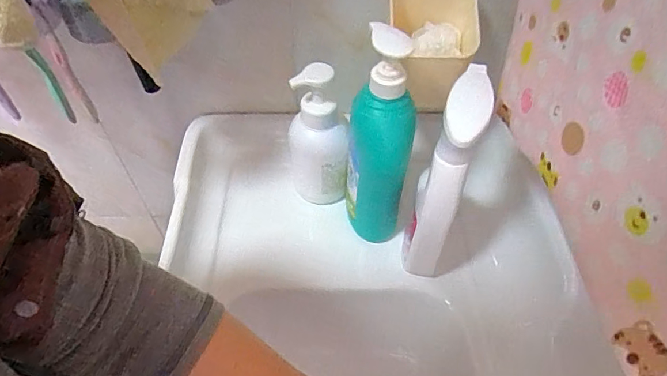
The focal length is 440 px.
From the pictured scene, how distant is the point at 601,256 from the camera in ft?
0.866

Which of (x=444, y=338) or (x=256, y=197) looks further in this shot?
(x=256, y=197)

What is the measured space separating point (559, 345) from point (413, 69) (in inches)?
13.41

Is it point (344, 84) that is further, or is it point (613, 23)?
point (344, 84)

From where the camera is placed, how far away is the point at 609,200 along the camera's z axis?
0.264 metres

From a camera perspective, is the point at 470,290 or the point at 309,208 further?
the point at 309,208

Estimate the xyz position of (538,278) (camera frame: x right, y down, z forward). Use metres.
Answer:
(0.230, 0.101, 0.493)

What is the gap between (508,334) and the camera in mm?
503

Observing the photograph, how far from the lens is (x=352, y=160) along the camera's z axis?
1.717 ft

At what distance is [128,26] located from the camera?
410mm

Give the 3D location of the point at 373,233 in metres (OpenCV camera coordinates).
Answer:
(0.053, 0.060, 0.585)

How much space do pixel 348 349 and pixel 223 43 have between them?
1.425 feet

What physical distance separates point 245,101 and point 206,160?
0.350 feet

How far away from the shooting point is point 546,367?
1.578 ft

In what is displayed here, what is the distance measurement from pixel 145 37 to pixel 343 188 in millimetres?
294

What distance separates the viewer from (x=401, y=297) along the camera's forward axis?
54.4 centimetres

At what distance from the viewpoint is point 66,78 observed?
51.9 cm

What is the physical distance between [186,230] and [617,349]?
0.517 m

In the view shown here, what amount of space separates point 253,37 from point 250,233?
26.7 cm

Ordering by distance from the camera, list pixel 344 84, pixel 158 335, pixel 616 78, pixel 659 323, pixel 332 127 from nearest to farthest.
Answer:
pixel 659 323, pixel 616 78, pixel 158 335, pixel 332 127, pixel 344 84

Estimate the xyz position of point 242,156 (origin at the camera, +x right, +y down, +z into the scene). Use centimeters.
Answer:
(-13.7, -4.8, 66.8)

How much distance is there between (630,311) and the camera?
23.6 centimetres

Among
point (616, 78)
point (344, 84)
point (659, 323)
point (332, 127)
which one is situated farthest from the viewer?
point (344, 84)
